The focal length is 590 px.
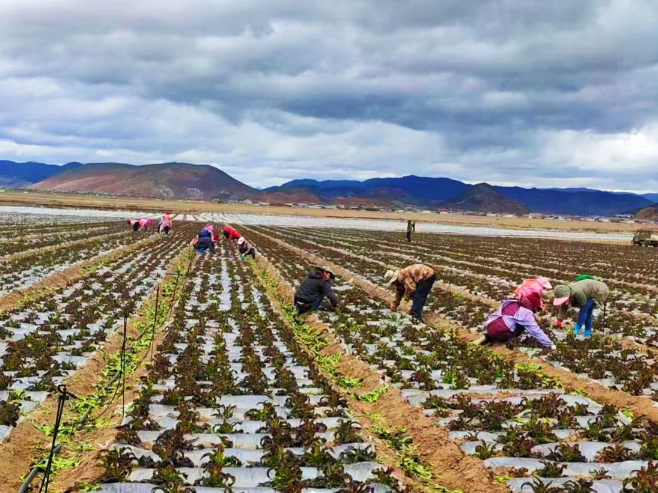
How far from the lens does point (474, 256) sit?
119ft

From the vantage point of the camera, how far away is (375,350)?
11919 millimetres

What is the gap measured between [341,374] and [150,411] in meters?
3.90

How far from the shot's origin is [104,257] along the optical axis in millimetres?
27081

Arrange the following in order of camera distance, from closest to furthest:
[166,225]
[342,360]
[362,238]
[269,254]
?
[342,360], [269,254], [166,225], [362,238]

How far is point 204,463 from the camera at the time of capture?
20.0ft

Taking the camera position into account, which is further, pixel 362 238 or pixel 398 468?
pixel 362 238

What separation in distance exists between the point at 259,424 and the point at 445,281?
54.7 feet

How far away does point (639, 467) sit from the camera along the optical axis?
6212 millimetres

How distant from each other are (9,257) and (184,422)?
20495 mm

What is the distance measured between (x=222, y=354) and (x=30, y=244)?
23.3 meters

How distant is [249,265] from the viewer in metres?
27.1

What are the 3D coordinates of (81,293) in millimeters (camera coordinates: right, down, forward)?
(-7037, 1354, 16907)

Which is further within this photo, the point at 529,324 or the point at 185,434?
the point at 529,324

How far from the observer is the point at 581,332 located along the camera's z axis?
13.3 m

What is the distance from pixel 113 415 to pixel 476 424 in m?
4.96

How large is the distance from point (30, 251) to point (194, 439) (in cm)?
2376

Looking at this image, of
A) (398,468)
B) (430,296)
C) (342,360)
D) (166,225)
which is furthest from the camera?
(166,225)

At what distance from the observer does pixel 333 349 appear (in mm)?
12553

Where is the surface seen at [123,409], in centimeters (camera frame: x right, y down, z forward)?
(-259, 206, 748)

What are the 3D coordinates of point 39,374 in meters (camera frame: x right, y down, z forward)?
(-4.53, 2.00, 9.32)

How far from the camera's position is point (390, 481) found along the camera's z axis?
581 cm

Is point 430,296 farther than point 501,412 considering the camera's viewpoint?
Yes
